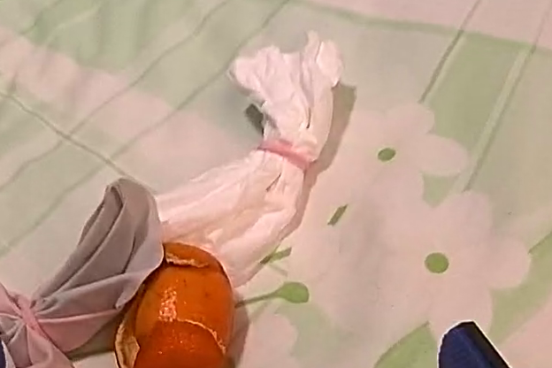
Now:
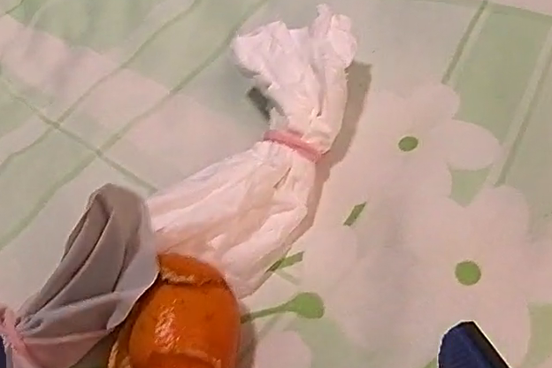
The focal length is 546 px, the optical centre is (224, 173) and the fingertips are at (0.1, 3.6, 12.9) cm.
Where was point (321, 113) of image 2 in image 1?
[309, 126]
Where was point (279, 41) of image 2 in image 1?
[273, 63]
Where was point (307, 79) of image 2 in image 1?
[297, 97]
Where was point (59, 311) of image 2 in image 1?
[73, 291]
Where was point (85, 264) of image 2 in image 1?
[99, 247]
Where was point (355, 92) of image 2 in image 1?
[340, 110]
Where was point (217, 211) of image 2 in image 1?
[215, 209]
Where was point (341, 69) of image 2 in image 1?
[327, 88]
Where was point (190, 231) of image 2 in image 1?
[191, 225]
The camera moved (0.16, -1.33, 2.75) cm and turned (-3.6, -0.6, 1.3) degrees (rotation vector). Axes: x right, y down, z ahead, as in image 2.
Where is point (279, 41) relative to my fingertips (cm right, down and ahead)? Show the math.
In image 1: (273, 63)
Lens distortion: too large to triangulate
Depth ≈ 24.0 cm
Right of the camera = (x - centre x) * depth / focal length = (279 - 224) * 24.0 / 546 = 2.4 cm
Down from the camera = (y - centre y) * depth / focal length = (41 - 173) * 24.0 / 546 = -5.8 cm
From the fingertips = (right, down, depth) - fingertips = (2.4, -5.8, 24.0) - (0.1, 3.6, 12.9) = (2.3, -9.4, 11.1) cm
Between the fingers? no
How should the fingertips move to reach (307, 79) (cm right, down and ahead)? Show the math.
In image 1: (297, 97)
Lens distortion: small
Without the rotation = (297, 97) rotated by (3.6, 0.6, -1.3) degrees = (302, 60)
Parallax in y = 60 - 79 = -19 px
Pixels from centre = 60 - 173 = -113 px
Depth = (focal length * move down - pixels from centre * move ahead) / parallax = (546 * (-1.33) - (-113) * 2.75) / (-19) = (-726.18 - (-310.75)) / (-19) = -415.43 / (-19) = 21.9 cm
Right of the camera = (x - centre x) * depth / focal length = (307 - 224) * 21.9 / 546 = 3.3 cm
Down from the camera = (y - centre y) * depth / focal length = (79 - 173) * 21.9 / 546 = -3.8 cm
From the fingertips = (right, down, depth) - fingertips = (3.3, -3.8, 21.9) - (0.1, 3.6, 12.9) = (3.2, -7.4, 9.0) cm
Between the fingers? no
